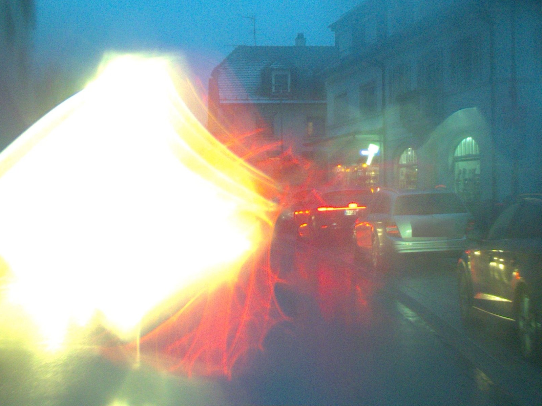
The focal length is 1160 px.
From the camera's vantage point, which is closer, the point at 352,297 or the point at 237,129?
the point at 352,297

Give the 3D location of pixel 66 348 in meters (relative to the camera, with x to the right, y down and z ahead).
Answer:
(-11.25, 7.95, 63.79)

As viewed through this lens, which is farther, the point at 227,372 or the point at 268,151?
the point at 268,151

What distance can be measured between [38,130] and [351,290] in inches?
1515

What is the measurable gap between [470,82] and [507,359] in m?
31.4

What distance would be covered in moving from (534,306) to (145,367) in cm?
326

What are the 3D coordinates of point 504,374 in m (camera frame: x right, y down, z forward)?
(1.89, 1.38, 9.39)

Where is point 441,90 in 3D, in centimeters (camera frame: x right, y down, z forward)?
(609, -400, 4147)

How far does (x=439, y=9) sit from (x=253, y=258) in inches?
486

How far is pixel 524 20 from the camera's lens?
37.2 metres

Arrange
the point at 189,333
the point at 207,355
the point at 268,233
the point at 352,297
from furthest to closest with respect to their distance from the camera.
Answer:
the point at 268,233 > the point at 352,297 > the point at 189,333 > the point at 207,355

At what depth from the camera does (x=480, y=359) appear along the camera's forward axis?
10140 mm

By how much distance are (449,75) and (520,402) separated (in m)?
34.4

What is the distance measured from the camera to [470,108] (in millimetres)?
40385

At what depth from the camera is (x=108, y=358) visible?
10.2m

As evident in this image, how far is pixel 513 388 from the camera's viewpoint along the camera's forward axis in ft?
29.0

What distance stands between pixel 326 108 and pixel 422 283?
50573mm

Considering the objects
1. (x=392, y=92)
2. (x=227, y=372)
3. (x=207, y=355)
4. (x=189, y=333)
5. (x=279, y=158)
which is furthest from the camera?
(x=279, y=158)

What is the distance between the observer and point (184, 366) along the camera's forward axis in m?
9.67

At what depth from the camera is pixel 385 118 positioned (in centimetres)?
5052

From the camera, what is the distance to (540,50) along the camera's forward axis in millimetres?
37250

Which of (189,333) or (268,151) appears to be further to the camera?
(268,151)

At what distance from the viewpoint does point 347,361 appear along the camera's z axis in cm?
1020
